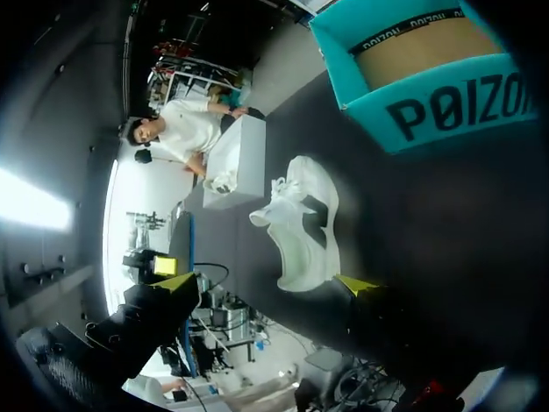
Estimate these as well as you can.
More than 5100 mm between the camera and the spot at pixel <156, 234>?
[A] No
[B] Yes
A
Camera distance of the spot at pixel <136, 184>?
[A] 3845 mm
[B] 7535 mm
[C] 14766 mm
A
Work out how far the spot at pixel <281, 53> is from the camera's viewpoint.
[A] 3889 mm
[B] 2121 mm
B
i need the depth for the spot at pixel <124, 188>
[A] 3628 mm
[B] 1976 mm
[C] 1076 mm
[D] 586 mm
A
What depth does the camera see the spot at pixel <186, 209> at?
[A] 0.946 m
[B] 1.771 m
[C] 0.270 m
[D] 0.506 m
B
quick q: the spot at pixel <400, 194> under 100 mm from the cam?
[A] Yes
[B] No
B
